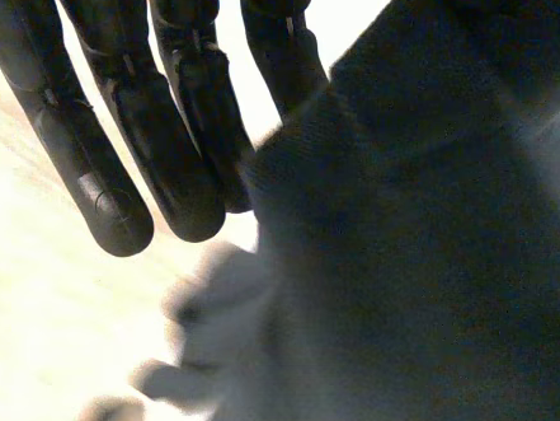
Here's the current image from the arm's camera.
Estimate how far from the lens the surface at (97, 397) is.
It's about 59.2 centimeters away.
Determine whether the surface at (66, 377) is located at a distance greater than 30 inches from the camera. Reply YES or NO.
NO
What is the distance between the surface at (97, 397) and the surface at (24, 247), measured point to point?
Around 20.4 centimeters, point to point.
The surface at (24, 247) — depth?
About 58.0 centimeters.
